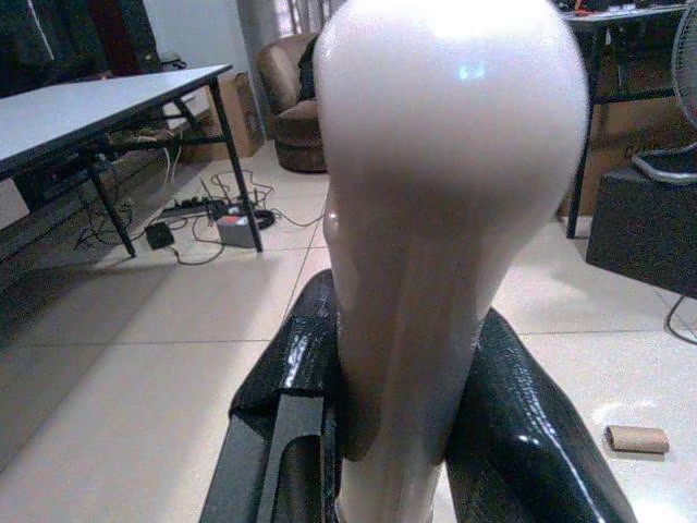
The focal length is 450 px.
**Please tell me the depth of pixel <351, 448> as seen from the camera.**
~2.9 in

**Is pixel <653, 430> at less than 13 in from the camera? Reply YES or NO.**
NO

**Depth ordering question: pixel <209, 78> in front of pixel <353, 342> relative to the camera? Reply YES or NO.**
NO

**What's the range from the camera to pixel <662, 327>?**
~42.3 in

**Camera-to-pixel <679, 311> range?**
~43.9 in

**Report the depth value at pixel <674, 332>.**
~41.5 in

